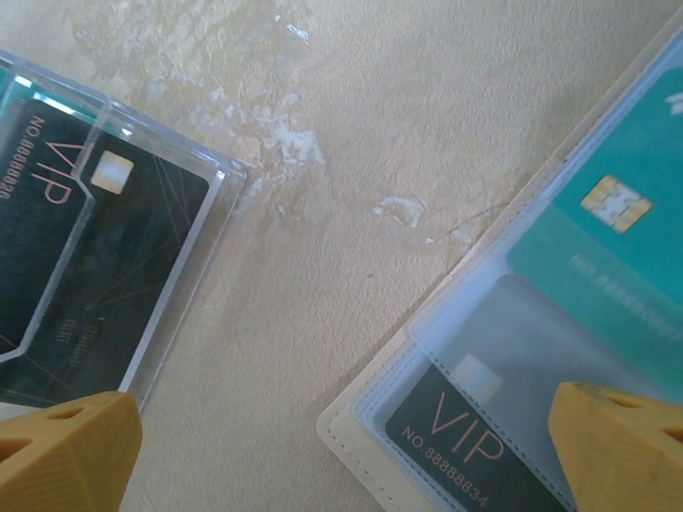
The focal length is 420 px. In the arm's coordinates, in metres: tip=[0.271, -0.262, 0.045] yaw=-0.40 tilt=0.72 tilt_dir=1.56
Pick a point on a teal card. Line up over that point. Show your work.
Teal card: pixel (619, 213)
Going straight down, the gripper lands at: (372, 390)
Gap right in the picture ~ 0.066 m
Gap up in the picture ~ 0.045 m
Picture right, in the arm's axes = (cos(yaw), sin(yaw)) = (cos(-0.40), sin(-0.40)) = (0.921, -0.389)
Picture up, in the arm's axes = (-sin(yaw), cos(yaw)) = (0.389, 0.921)
Move = gap right * picture right + gap up * picture up = 0.066 * (0.921, -0.389) + 0.045 * (0.389, 0.921) = (0.078, 0.016) m
Target = tip + move = (0.271, -0.262) + (0.078, 0.016) = (0.349, -0.246) m
Distance to move = sqrt(0.078**2 + 0.016**2) = 0.080 m
Already lined up (within 0.02 m)? 0.080 >= 0.02, so no
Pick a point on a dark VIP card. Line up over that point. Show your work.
Dark VIP card: pixel (470, 448)
Going straight down, the gripper lands at: (372, 390)
Gap right in the picture ~ 0.026 m
Gap up in the picture ~ -0.014 m
Picture right, in the arm's axes = (cos(yaw), sin(yaw)) = (cos(-0.40), sin(-0.40)) = (0.921, -0.389)
Picture up, in the arm's axes = (-sin(yaw), cos(yaw)) = (0.389, 0.921)
Move = gap right * picture right + gap up * picture up = 0.026 * (0.921, -0.389) + (-0.014) * (0.389, 0.921) = (0.018, -0.023) m
Target = tip + move = (0.271, -0.262) + (0.018, -0.023) = (0.289, -0.285) m
Distance to move = sqrt(0.018**2 + (-0.023)**2) = 0.029 m
Already lined up (within 0.02 m)? 0.029 >= 0.02, so no
